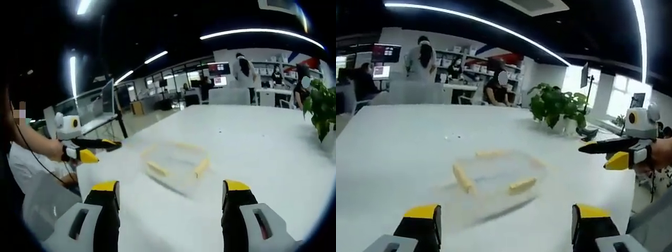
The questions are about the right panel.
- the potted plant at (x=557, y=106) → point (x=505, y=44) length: 223.6 inches.
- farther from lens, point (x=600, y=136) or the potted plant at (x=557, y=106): Point (x=600, y=136).
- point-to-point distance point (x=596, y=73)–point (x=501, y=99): 191.4 inches.
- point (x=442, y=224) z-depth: 7.4 inches.
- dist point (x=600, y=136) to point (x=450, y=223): 50.1 inches.
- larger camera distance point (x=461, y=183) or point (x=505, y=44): Point (x=505, y=44).
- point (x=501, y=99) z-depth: 89.3 inches.
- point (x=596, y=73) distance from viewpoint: 192.7 inches.
